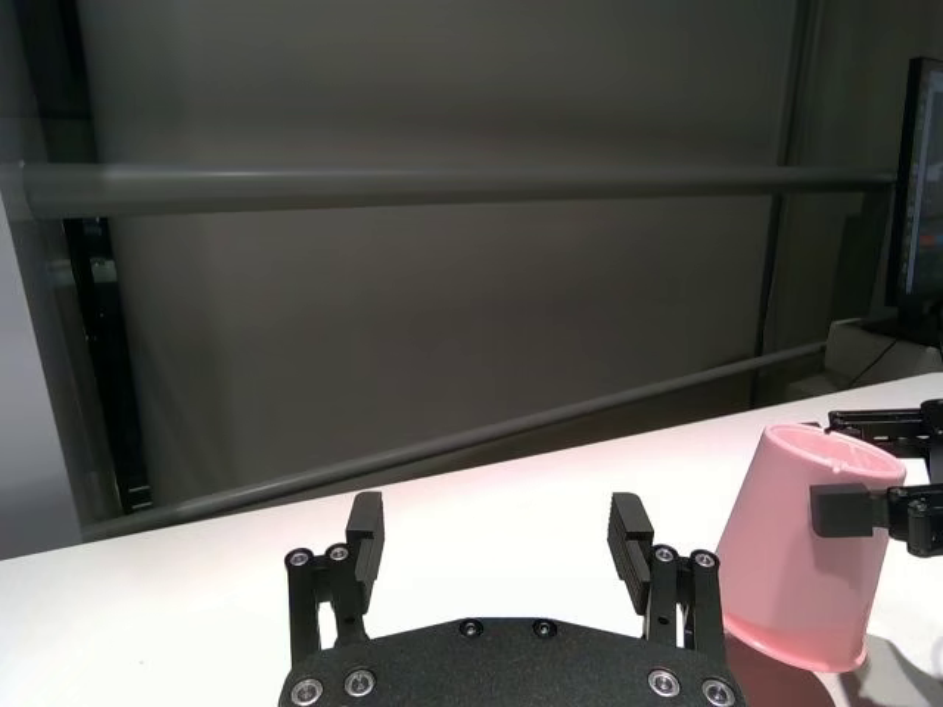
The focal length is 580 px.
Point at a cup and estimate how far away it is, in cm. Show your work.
Location: (797, 588)
Edges: (779, 658), (828, 434)
Apparent size = √((828 − 779)² + (658 − 434)²) = 229 px
Physical size ≈ 9.8 cm
Depth = focal length × physical size ÷ apparent size = 580 × 9.8 ÷ 229 = 24.8 cm
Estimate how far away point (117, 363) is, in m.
0.775
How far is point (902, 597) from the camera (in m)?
0.329
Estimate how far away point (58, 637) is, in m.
0.304
